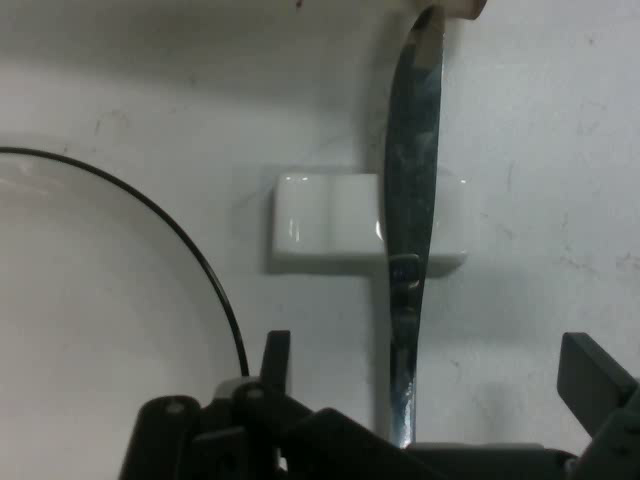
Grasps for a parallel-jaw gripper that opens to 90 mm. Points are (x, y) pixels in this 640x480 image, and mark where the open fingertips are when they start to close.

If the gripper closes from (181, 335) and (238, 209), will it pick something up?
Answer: Yes

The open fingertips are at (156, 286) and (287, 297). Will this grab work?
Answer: Yes

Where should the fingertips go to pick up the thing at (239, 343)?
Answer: [[193, 309], [257, 276]]

